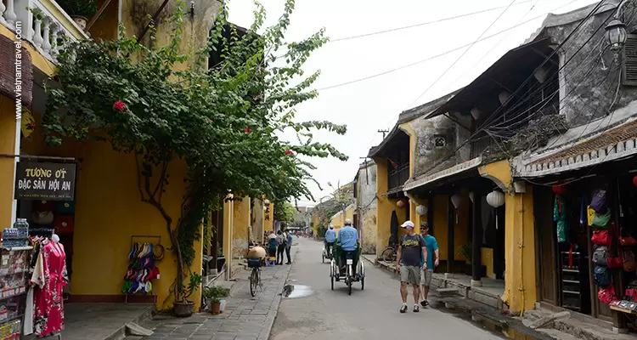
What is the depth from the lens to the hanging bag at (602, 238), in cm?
800.8
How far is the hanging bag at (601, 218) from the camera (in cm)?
795.7
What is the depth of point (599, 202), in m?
7.969
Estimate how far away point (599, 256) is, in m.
8.043
